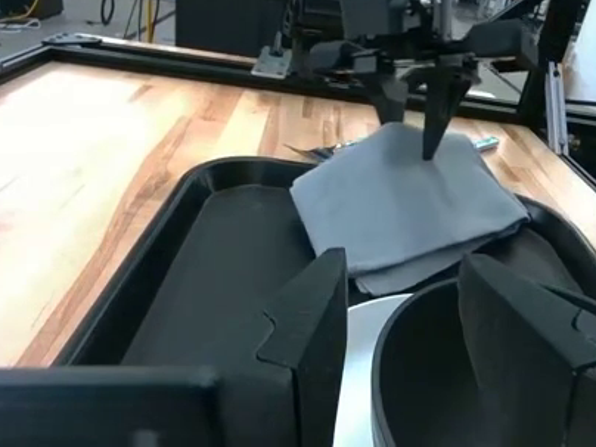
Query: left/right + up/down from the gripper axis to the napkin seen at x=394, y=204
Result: It's 1.6 centimetres to the right and 9.0 centimetres down.
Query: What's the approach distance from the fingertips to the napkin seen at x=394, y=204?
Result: I'd say 25.8 centimetres.
